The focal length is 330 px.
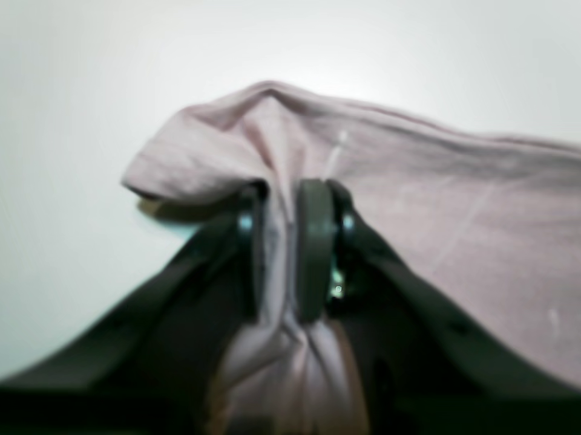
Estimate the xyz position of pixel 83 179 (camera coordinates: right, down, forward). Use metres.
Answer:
(-0.083, -0.015, 0.130)

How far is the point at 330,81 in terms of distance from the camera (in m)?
0.130

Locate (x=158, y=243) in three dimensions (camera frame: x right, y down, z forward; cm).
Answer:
(-5.0, 1.0, 12.3)

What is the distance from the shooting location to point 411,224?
11.6cm

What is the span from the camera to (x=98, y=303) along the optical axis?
12.1 cm

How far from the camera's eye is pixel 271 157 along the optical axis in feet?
0.380

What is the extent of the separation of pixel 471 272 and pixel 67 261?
14.9 cm

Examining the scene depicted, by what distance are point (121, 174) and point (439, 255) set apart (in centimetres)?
12.3

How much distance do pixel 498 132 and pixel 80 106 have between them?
0.539ft

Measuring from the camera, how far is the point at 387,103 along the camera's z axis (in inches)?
5.00

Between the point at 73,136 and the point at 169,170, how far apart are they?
56mm

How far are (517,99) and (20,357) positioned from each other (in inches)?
8.30

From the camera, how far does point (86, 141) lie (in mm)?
133

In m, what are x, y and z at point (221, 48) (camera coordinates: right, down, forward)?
(-0.028, -0.070, 0.136)

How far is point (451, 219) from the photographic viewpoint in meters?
0.116

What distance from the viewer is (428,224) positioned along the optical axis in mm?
115

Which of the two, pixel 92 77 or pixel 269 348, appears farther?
pixel 92 77

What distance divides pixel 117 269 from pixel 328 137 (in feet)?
0.305

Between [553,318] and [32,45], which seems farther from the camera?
[32,45]

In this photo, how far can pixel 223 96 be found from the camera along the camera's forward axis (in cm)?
13.2
